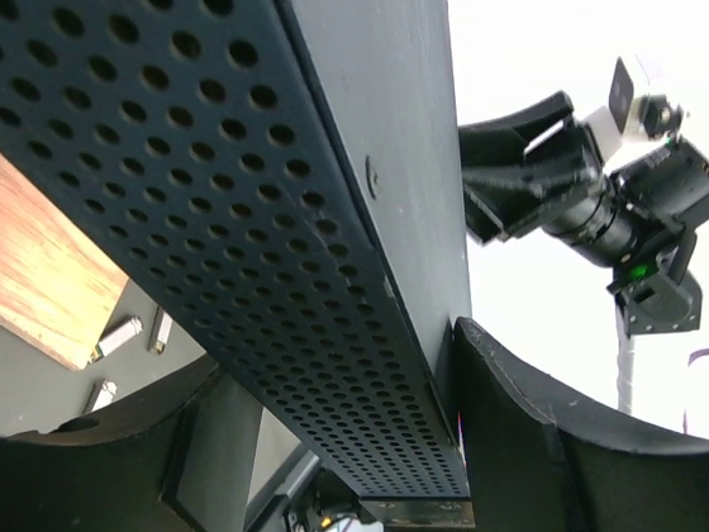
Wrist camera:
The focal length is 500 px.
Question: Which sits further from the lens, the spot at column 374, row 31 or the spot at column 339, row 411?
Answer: The spot at column 339, row 411 is further.

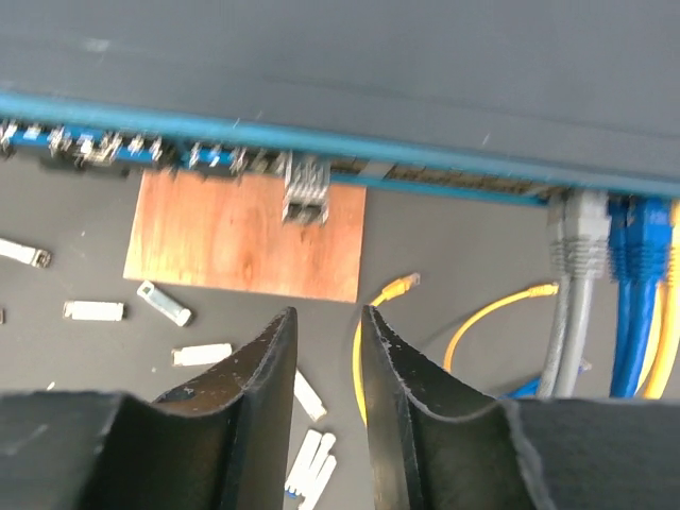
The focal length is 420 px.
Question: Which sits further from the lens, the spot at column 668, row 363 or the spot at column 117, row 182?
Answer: The spot at column 117, row 182 is further.

